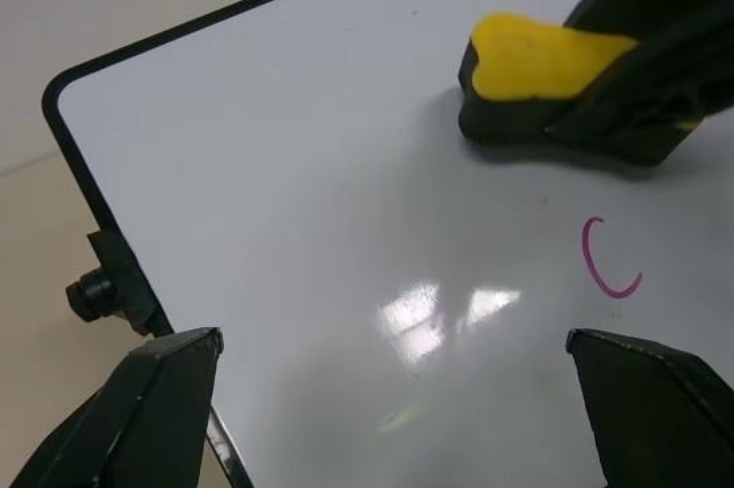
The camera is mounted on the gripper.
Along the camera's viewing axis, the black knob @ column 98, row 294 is 5.9 in out.
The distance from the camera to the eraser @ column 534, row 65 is 5.9 in.
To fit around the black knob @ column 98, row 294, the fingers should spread 0.5 in.
